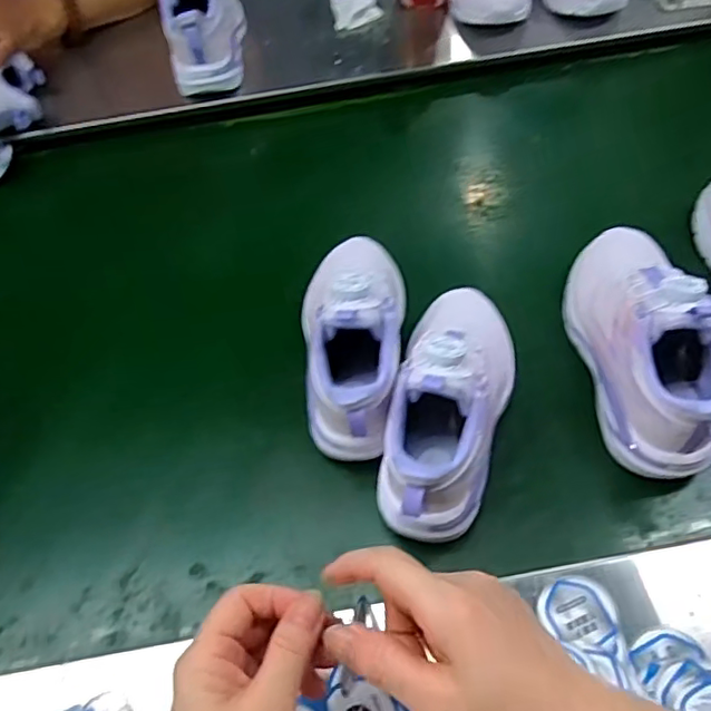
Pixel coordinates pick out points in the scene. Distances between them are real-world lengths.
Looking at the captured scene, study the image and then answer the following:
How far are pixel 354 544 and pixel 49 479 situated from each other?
0.821 feet

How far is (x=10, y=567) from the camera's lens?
474 millimetres

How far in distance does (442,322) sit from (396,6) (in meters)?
0.523

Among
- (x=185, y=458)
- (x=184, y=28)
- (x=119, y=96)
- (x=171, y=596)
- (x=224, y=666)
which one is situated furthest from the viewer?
(x=119, y=96)

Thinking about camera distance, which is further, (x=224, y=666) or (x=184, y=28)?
(x=184, y=28)

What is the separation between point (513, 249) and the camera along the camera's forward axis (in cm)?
77.5

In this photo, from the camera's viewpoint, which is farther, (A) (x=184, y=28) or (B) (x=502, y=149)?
(B) (x=502, y=149)

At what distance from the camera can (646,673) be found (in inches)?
14.92

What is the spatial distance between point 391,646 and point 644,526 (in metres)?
0.265

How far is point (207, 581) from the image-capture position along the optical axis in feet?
1.509

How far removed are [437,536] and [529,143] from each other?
0.510 meters

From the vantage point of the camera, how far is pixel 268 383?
58.3cm

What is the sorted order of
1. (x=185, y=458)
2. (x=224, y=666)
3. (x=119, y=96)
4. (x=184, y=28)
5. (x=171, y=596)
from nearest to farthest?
1. (x=224, y=666)
2. (x=171, y=596)
3. (x=185, y=458)
4. (x=184, y=28)
5. (x=119, y=96)

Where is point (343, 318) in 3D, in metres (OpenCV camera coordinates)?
(-0.008, -0.026, 0.442)

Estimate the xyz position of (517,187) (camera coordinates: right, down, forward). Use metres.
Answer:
(0.193, -0.200, 0.759)

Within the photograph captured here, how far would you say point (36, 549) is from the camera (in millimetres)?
479

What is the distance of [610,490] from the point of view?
0.472 meters

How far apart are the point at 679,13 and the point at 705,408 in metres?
0.574

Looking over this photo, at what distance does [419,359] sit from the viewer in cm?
43.8

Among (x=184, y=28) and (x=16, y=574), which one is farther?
(x=184, y=28)

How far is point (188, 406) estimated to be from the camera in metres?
0.566

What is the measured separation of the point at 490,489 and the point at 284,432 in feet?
0.567

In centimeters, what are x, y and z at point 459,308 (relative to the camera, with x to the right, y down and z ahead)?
(8.5, -3.8, 51.7)
